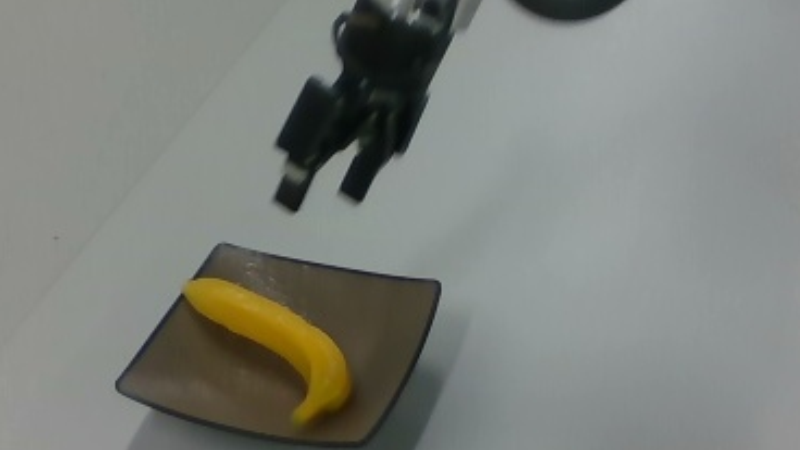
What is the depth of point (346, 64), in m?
0.942
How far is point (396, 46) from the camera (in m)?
0.922
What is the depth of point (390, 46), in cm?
92.3
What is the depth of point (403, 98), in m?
0.997
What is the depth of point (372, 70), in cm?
93.1
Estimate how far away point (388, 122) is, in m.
0.982
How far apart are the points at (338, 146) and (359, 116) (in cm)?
2.8
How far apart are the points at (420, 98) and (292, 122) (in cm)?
13.3
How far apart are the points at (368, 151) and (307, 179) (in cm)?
9.5
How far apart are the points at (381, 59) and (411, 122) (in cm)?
11.1
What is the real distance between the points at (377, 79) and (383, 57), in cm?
1.6
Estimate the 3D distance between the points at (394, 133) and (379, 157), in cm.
2.9
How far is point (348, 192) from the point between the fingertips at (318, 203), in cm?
4.3
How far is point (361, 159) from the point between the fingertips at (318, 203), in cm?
5.5
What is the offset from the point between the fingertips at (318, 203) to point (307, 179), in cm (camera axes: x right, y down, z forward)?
-0.9, -1.5, -5.7
